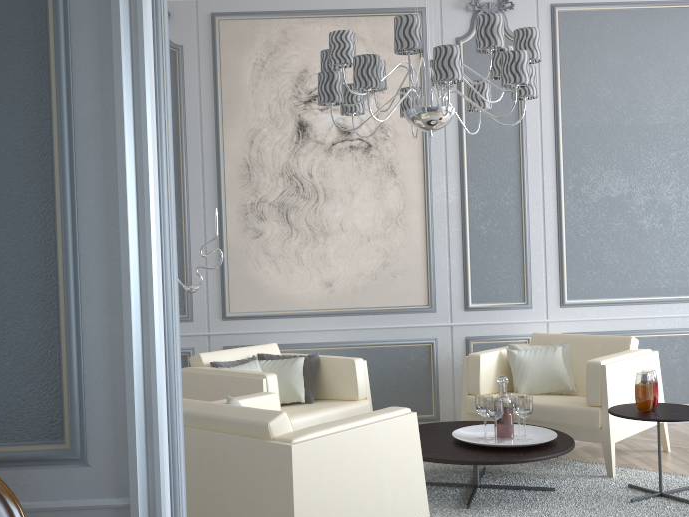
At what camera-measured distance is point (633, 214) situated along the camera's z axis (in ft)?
18.1

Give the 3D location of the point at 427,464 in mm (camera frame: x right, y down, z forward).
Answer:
(428, 1066, 4613)

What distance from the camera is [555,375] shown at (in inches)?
190

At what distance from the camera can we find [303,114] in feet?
17.5

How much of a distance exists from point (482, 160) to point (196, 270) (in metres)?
1.88

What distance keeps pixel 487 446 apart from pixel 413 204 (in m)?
1.85

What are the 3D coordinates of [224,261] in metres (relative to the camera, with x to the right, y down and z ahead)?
(-0.72, 0.02, 5.28)

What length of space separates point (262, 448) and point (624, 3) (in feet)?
13.1

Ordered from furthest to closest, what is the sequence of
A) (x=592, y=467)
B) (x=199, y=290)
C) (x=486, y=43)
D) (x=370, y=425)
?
(x=199, y=290) → (x=592, y=467) → (x=486, y=43) → (x=370, y=425)

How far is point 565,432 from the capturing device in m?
4.43

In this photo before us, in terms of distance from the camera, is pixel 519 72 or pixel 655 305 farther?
pixel 655 305

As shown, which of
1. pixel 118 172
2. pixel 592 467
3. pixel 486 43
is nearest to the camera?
pixel 118 172

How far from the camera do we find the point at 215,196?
529cm

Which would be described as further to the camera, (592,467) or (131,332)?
(592,467)

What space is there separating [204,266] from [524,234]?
77.9 inches

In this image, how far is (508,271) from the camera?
545 centimetres

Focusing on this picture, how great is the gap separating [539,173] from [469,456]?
2253mm

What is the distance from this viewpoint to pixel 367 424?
3.00 meters

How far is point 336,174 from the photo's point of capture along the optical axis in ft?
17.6

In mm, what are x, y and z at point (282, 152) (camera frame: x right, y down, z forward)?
(-374, -637, 5324)

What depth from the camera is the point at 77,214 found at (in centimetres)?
166

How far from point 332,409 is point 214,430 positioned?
160cm

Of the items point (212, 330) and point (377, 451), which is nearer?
point (377, 451)
